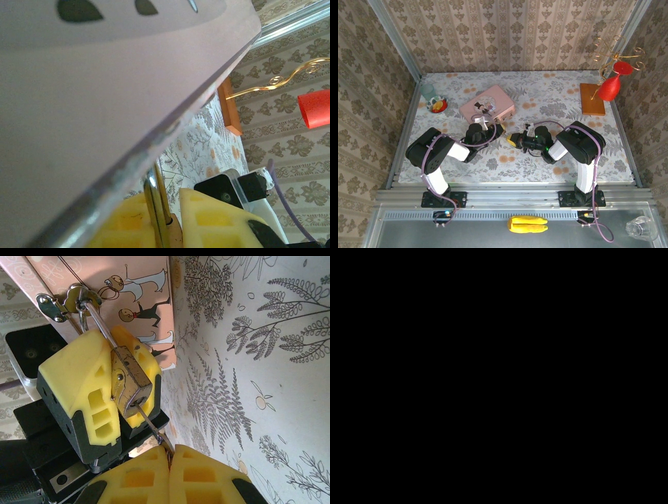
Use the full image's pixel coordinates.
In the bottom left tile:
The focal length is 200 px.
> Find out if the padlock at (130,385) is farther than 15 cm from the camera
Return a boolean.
False
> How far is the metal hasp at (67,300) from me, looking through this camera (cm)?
11.9
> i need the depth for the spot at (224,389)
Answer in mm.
156
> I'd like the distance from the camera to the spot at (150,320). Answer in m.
0.155
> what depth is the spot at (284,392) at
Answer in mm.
94
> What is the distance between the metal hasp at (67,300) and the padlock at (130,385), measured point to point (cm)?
7.1
